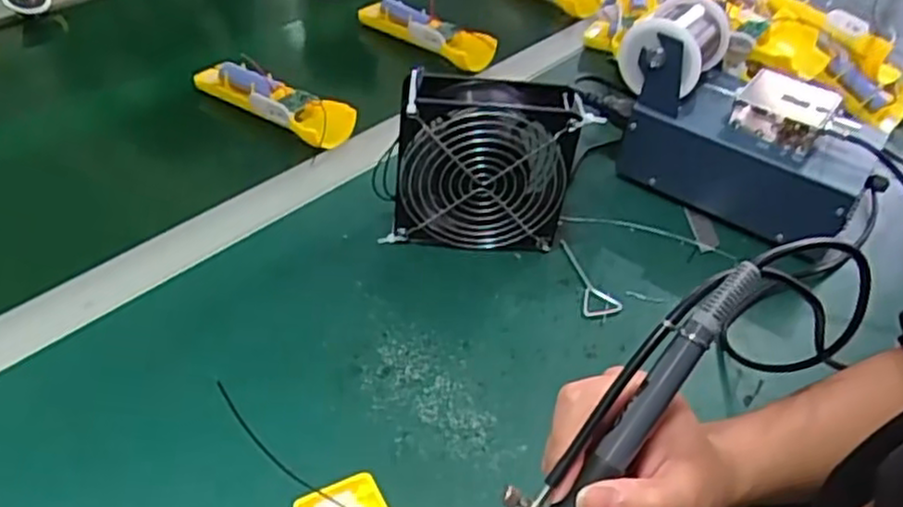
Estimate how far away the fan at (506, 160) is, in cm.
53.0
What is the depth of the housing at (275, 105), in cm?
66.8
